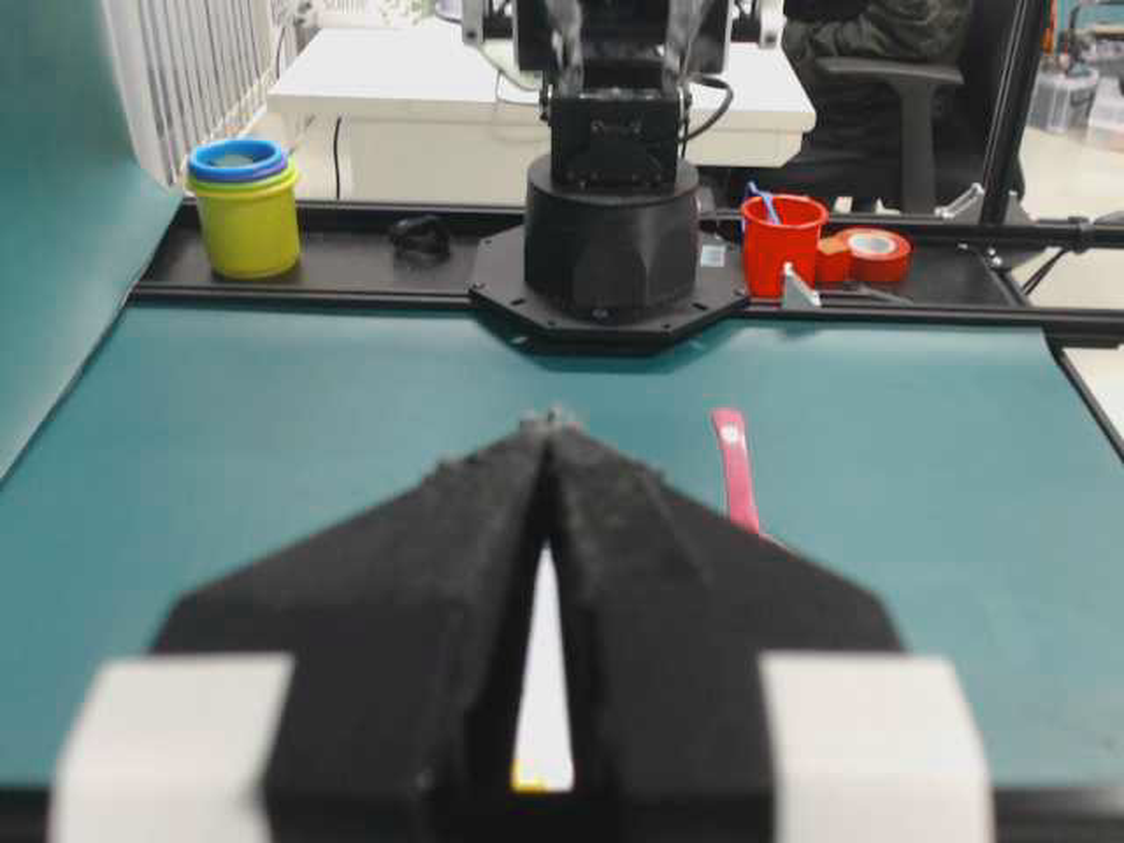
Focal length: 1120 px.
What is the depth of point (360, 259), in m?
0.879
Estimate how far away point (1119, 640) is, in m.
0.523
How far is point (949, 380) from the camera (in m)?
0.727
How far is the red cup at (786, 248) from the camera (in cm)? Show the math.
True size ≈ 5.4 cm
Endpoints: (743, 244), (817, 251)
Apparent size = sqrt((817 - 743)^2 + (251 - 244)^2) = 74 px
Depth = focal length * true size / apparent size = 1120 * 5.4 / 74 = 81.7 cm
